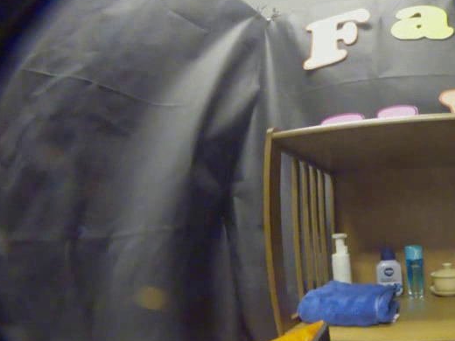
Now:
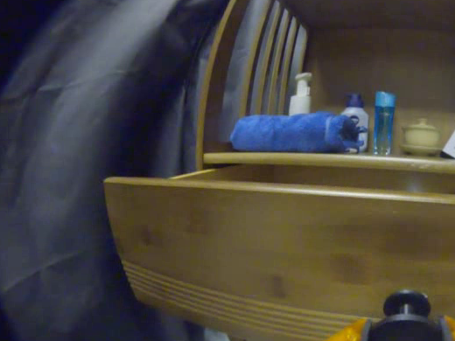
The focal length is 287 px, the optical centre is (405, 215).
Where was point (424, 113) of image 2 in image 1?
[447, 254]
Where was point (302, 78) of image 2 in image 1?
[338, 237]
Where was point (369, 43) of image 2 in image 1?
[389, 185]
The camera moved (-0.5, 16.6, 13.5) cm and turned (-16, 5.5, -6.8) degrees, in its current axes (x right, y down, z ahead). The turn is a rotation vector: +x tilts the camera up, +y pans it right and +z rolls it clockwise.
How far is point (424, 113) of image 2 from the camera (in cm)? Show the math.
Match in image 1: (447, 254)
Lens distortion: too large to triangulate
Depth ~ 61.2 cm
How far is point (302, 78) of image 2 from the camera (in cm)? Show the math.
Match in image 1: (338, 237)
Lens distortion: too large to triangulate
Depth ~ 48.4 cm
